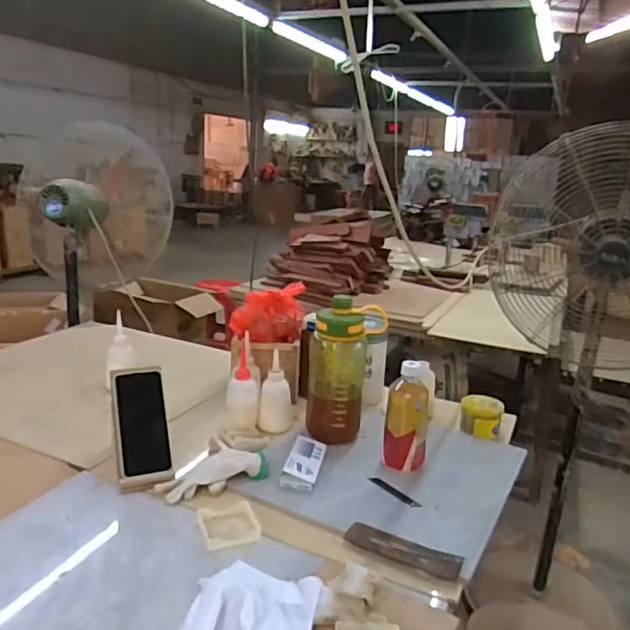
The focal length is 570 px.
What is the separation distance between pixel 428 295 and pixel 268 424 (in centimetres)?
155.0

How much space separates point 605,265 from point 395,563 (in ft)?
2.956

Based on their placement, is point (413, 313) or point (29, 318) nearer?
point (413, 313)

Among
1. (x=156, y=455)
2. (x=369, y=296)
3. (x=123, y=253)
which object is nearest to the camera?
(x=156, y=455)

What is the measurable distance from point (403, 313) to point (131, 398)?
1.419 meters

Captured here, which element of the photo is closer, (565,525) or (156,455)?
(156,455)

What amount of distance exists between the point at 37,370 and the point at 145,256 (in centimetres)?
77.4

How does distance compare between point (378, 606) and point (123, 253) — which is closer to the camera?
point (378, 606)

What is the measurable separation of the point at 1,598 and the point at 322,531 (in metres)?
0.403

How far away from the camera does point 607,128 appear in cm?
133.5

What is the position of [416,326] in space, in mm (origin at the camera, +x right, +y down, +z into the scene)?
(366, 42, 2069)

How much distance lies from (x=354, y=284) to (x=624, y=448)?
143.3 cm

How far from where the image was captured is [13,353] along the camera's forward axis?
138.2cm

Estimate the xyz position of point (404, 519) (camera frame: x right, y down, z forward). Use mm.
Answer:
(133, 302, 844)

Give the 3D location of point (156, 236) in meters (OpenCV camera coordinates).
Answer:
(-0.559, -0.277, 2.020)

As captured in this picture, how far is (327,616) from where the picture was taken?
64.2cm

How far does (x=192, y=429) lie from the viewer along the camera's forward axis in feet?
3.563

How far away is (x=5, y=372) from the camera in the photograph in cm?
130.9

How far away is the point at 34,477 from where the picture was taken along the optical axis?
2.993 ft

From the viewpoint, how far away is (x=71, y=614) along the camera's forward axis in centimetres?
64.8

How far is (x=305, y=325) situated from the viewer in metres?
1.231

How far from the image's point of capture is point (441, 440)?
3.445ft

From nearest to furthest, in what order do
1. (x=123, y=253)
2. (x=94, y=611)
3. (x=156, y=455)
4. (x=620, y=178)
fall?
1. (x=94, y=611)
2. (x=156, y=455)
3. (x=620, y=178)
4. (x=123, y=253)
